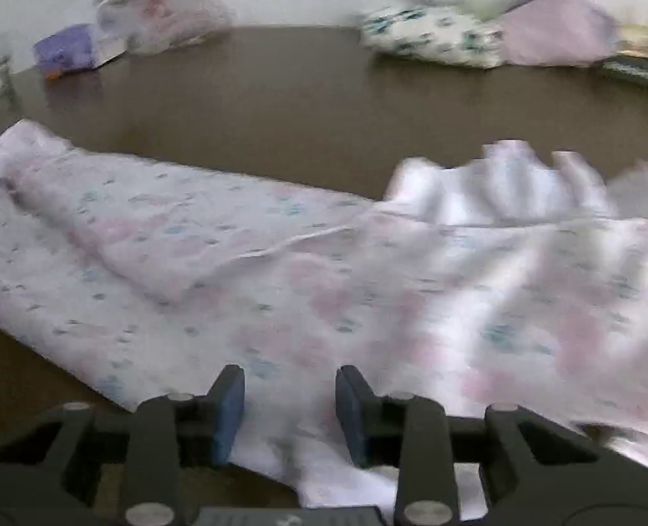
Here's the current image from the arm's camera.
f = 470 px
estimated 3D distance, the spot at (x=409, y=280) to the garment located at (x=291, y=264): 5 cm.
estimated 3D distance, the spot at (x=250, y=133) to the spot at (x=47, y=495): 35 cm.
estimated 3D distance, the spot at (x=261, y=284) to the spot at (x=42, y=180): 20 cm.
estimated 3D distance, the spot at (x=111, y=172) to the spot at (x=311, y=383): 21 cm.
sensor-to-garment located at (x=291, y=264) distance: 21 cm.
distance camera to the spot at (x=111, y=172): 29 cm.
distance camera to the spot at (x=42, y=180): 29 cm.
